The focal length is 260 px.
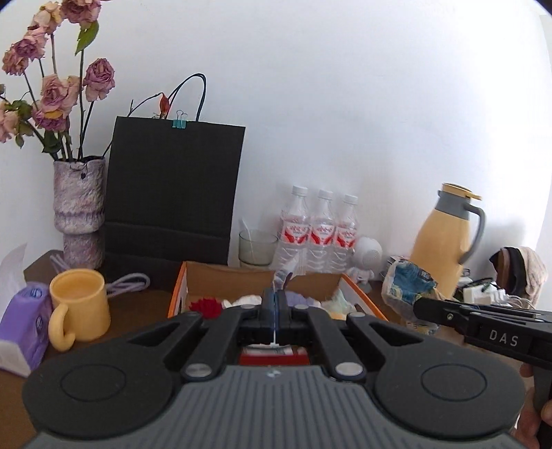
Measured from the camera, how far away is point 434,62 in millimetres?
524

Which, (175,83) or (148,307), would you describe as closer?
(148,307)

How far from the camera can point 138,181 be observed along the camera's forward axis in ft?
1.35

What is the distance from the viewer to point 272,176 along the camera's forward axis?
0.56 meters

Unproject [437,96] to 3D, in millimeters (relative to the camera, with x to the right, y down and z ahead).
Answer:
(471, -389, 560)

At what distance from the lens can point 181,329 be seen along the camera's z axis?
0.263ft

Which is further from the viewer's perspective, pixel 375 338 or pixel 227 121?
pixel 227 121

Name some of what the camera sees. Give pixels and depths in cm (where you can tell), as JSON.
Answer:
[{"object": "glass", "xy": [257, 247]}, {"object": "black paper bag", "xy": [173, 193], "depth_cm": 42.9}, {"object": "yellow mug", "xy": [79, 304], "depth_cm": 26.6}, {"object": "red cardboard box", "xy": [179, 294], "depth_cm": 37.2}, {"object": "small clear sachet", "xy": [284, 275]}, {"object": "purple tissue pack", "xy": [24, 311]}]

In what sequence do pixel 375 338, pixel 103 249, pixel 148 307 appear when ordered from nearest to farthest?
pixel 375 338 < pixel 148 307 < pixel 103 249

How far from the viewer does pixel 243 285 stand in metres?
0.49

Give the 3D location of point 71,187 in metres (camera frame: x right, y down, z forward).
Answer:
(-0.386, -0.083, 0.374)

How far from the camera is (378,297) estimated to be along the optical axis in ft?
1.95

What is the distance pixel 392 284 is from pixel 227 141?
0.34 meters

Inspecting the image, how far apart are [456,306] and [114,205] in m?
0.52

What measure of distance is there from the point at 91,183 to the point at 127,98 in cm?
20.4

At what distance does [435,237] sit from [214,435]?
0.56 m

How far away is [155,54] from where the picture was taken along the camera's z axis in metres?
0.42

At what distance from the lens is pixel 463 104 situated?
1.899 ft
